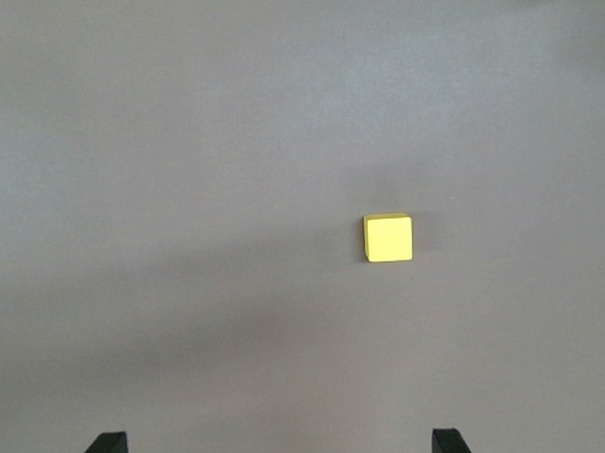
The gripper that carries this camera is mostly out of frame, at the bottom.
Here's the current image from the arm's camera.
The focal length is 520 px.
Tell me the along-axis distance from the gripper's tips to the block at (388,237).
About 431 millimetres along the axis.
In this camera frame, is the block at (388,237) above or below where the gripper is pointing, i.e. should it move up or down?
It has to go up to point at the block at (388,237).
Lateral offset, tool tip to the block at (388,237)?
For the block at (388,237): 98 millimetres to the right.
